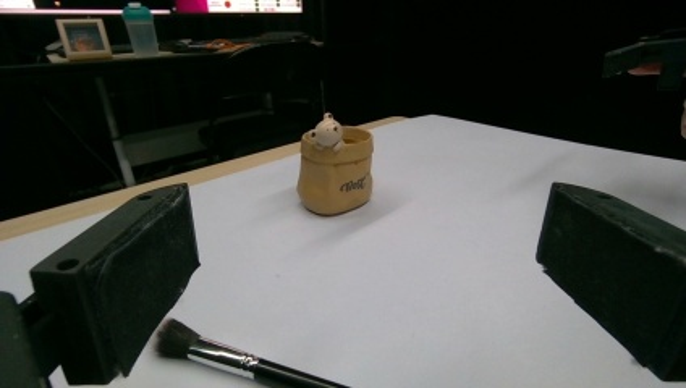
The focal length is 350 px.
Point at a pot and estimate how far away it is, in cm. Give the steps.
Location: (335, 170)
Opposite edges: (333, 216), (337, 122)
Size in the image = √((337 − 333)² + (216 − 122)²) = 94 px
True size ≈ 9.9 cm
Distance = focal length × true size / size in the image = 350 × 9.9 / 94 = 36.9 cm
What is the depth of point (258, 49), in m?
1.111
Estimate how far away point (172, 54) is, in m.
1.148
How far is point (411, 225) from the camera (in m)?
0.357
